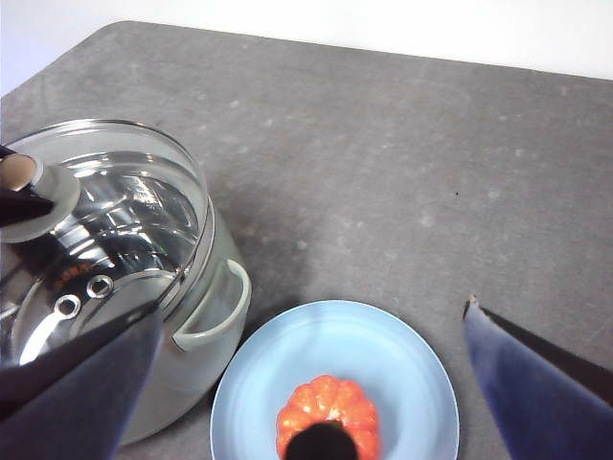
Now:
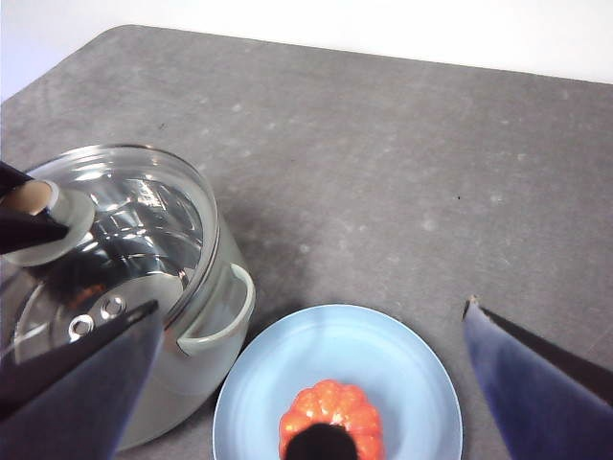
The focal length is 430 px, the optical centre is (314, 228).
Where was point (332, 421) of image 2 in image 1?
[329, 416]
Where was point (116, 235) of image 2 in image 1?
[112, 232]
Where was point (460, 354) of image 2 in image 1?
[457, 349]
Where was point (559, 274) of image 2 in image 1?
[557, 270]
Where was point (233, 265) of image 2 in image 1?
[229, 261]
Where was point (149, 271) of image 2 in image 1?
[146, 268]
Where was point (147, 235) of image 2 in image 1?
[143, 231]
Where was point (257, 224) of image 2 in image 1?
[255, 221]
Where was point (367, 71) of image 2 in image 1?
[365, 67]
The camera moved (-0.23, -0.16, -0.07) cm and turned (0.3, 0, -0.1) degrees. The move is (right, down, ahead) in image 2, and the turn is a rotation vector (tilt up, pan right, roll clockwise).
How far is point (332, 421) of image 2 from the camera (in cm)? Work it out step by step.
Match in image 1: (329, 416)
Lens distortion: small
Without the rotation = (329, 416) rotated by (-0.3, 0, 0.1) degrees = (329, 419)
Parallax in x = 329 - 332 = -3 px, too small to triangulate
Estimated depth ≈ 31.6 cm
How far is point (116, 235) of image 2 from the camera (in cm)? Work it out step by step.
Match in image 1: (112, 232)
Lens distortion: small
Without the rotation = (112, 232) rotated by (-0.3, 0, 0.1) degrees = (112, 234)
Parallax in x = 112 - 116 = -4 px, too small to triangulate
Estimated depth ≈ 44.5 cm
